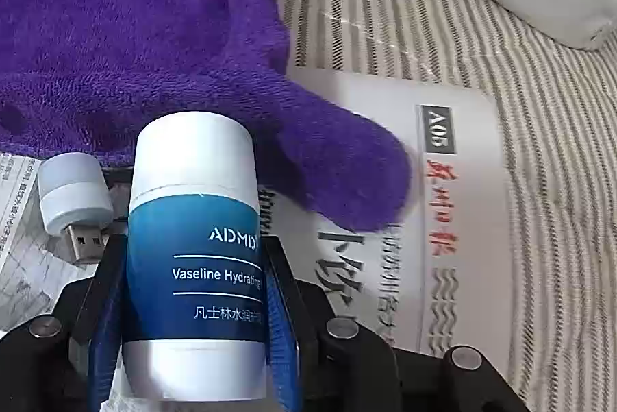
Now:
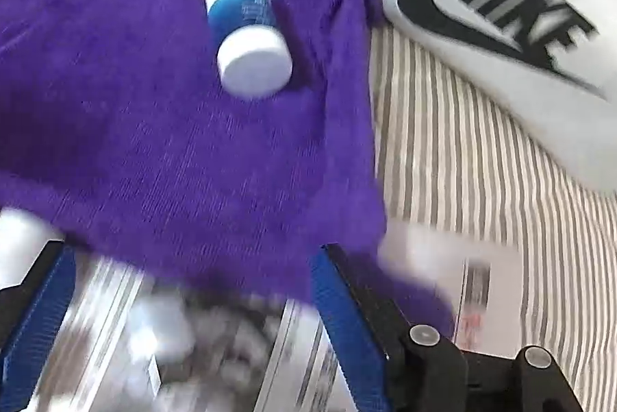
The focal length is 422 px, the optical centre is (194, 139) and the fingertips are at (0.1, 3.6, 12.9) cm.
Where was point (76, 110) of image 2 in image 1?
out of view
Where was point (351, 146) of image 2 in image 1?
out of view
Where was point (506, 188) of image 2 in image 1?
[460, 40]
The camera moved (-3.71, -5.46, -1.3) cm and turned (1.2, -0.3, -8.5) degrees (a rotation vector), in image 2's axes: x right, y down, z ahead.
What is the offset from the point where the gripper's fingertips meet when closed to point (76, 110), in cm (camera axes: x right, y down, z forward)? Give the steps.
In image 1: out of view, so can't triangulate
Depth by eye ≈ 21.2 cm
Right of the camera ≈ -6.1 cm
Down from the camera ≈ -1.5 cm
From the fingertips = (right, down, depth) - fingertips = (-6.1, -1.5, 21.2) - (0.1, 3.6, 12.9) = (-6.2, -5.1, 8.3) cm
If I closed now, would that point be between the fingertips? no
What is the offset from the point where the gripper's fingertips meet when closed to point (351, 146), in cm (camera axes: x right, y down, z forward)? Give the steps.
In image 1: out of view, so can't triangulate
Depth by eye ≈ 16.8 cm
Right of the camera ≈ 6.6 cm
Down from the camera ≈ 0.3 cm
From the fingertips = (right, down, depth) - fingertips = (6.6, 0.3, 16.8) - (0.1, 3.6, 12.9) = (6.5, -3.3, 3.9) cm
If I closed now, would that point be between the fingertips? no
